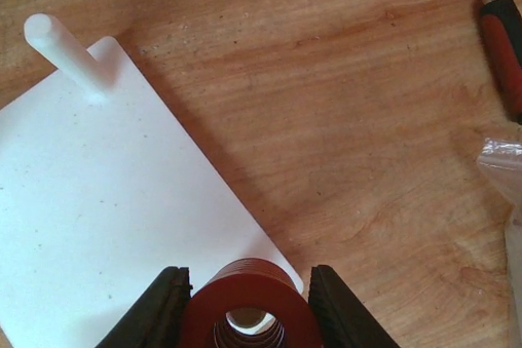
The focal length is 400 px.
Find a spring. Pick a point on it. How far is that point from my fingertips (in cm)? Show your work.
Where the fingertips would meet: at (251, 285), depth ≈ 9.6 cm
Spring: at (231, 299), depth ≈ 8.1 cm
Forward = object depth - fingertip depth = 8.1 - 9.6 = -1.5 cm
Right of the fingertips ≈ -0.4 cm
Down from the fingertips ≈ -0.2 cm
Total distance = √(forward² + right² + down²) = √((-1.5)² + (-0.4)² + (-0.2)²) = 1.6 cm
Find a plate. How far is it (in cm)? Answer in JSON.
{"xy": [107, 202], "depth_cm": 18.8}
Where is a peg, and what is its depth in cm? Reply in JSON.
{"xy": [66, 52], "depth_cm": 15.7}
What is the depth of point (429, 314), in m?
0.19
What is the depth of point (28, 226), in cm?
18.6
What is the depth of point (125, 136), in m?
0.19
